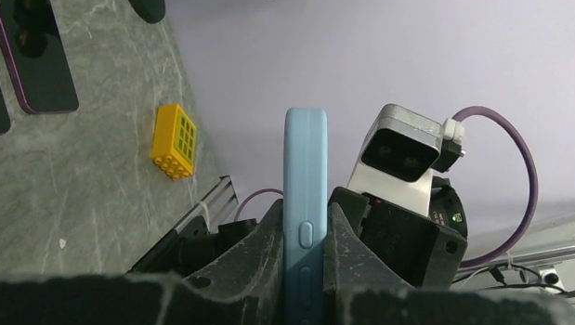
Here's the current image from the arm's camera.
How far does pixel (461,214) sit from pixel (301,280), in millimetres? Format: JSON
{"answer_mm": 263}
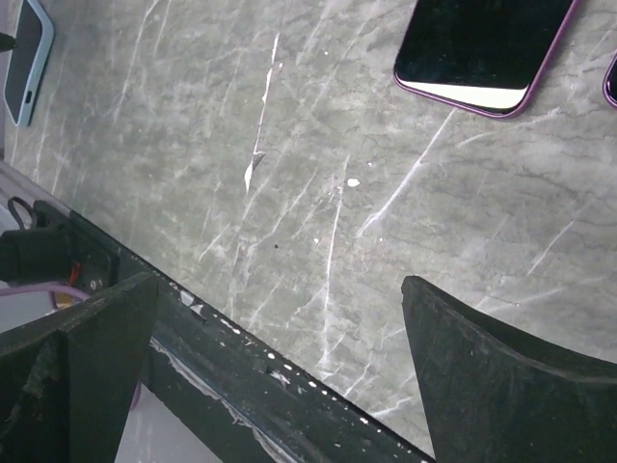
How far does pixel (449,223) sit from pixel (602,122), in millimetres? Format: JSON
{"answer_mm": 78}
